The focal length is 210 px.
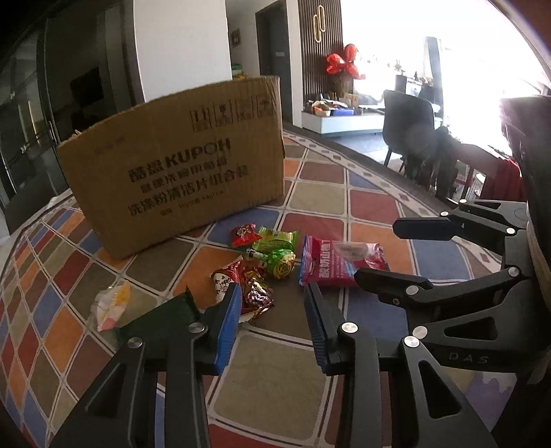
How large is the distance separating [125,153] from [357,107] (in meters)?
2.870

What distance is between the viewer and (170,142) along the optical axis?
161mm

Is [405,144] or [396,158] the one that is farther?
[396,158]

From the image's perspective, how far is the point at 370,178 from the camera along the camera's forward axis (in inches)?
12.05

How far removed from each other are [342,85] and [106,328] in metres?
2.962

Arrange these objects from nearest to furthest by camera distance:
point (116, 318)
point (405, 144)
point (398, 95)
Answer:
point (116, 318) → point (398, 95) → point (405, 144)

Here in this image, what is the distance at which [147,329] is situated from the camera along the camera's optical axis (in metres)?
0.139

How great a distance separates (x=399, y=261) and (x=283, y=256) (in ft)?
0.392

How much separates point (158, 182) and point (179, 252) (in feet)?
0.258

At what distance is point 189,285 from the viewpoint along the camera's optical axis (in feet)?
0.599

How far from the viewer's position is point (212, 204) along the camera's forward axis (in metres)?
0.225

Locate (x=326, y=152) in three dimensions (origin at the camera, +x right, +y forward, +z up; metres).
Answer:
(0.106, 0.383, 0.160)

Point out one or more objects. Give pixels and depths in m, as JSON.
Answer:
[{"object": "cardboard box", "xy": [179, 162], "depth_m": 0.177}, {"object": "coloured checked cloth", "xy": [310, 372], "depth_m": 0.122}]

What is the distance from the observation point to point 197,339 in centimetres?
6.9

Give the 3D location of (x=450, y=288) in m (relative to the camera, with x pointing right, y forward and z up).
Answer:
(0.085, 0.072, -0.026)

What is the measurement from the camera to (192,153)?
0.178 m

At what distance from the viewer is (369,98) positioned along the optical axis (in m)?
2.444

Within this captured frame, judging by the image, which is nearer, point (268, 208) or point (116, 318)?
point (116, 318)
